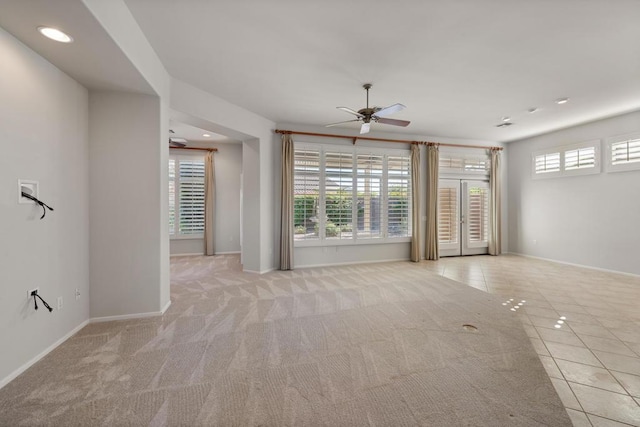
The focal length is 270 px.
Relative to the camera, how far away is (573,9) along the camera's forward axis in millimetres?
2365

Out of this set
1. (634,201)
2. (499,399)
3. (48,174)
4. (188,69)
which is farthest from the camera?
(634,201)

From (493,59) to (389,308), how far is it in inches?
130

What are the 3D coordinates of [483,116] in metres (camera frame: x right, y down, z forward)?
(3.21, -1.91, 5.26)

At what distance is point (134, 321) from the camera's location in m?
3.08

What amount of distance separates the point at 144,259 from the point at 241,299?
1345 mm

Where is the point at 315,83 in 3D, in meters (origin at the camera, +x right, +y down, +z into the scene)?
(-0.06, -1.87, 3.85)

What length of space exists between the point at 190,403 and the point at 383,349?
1.62 m

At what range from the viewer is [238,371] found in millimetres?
2162

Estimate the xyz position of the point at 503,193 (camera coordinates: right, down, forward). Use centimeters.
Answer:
(507, -55, 741)

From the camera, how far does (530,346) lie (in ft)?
8.39

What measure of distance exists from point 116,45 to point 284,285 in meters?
3.63

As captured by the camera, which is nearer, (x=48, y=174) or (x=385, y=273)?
(x=48, y=174)

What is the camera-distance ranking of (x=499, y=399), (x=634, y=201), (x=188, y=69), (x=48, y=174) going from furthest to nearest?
(x=634, y=201) → (x=188, y=69) → (x=48, y=174) → (x=499, y=399)

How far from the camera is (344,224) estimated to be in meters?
5.98

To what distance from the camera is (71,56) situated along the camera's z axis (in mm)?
2371

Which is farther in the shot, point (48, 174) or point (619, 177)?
point (619, 177)

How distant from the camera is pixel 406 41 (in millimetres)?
2846

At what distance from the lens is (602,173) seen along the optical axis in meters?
5.46

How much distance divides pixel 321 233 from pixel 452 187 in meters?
3.72

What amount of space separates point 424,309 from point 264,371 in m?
2.24

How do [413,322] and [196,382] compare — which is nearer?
[196,382]

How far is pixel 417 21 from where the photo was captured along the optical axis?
2533 millimetres
